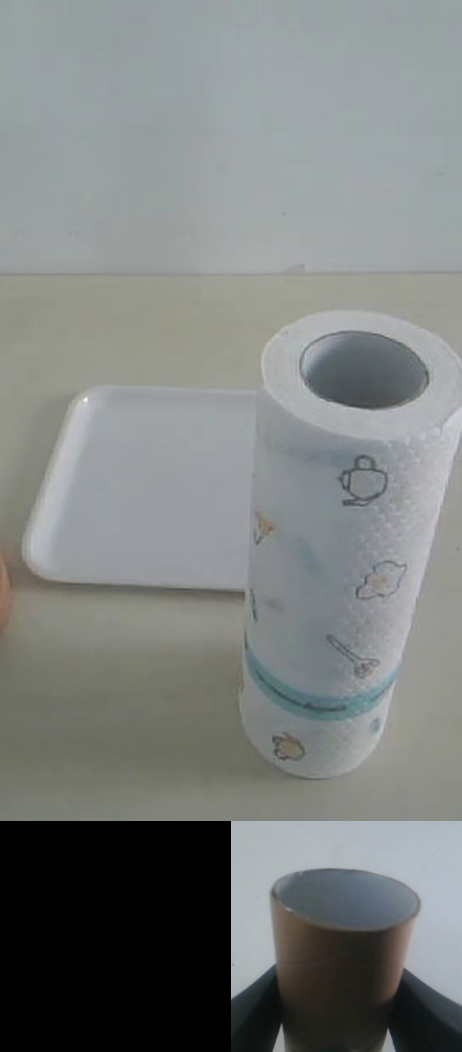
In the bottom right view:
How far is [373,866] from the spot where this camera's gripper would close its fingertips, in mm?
369

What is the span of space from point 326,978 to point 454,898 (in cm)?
42.4

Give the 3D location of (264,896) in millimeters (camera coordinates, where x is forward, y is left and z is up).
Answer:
(515, 183, 89)

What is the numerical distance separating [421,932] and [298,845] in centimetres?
29.2

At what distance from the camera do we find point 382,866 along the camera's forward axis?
17.59 inches

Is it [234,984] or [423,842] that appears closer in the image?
[423,842]

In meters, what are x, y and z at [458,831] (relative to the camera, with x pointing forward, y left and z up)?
(0.411, -0.190, 0.180)

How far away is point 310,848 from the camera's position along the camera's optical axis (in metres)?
0.443

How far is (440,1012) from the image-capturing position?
78 mm

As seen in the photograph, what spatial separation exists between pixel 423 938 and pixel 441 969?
7.6 centimetres

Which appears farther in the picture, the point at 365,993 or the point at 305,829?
the point at 305,829

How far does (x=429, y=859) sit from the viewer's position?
431 millimetres

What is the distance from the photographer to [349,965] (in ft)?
0.271

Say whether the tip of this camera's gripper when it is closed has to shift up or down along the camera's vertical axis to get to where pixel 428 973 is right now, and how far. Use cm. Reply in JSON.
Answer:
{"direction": "down", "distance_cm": 4.8}

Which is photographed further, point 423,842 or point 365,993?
point 423,842

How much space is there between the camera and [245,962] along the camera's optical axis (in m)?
0.584

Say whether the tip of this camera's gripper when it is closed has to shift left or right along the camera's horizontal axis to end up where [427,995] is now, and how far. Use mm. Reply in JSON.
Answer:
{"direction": "right", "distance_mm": 34}

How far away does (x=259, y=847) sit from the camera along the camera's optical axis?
0.450m

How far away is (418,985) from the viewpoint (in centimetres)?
9.7

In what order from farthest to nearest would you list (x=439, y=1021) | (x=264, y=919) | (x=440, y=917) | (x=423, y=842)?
(x=264, y=919), (x=440, y=917), (x=423, y=842), (x=439, y=1021)

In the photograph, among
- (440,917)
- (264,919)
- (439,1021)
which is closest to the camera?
(439,1021)

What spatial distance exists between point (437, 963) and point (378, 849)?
25.2 cm

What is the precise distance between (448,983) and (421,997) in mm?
455

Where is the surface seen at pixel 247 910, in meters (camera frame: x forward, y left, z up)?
(0.545, 0.232, 0.061)

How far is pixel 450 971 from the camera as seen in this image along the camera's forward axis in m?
0.493

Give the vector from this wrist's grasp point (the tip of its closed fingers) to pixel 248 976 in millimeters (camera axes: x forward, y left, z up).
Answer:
(468, 240, -74)

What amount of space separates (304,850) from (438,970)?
0.356 m
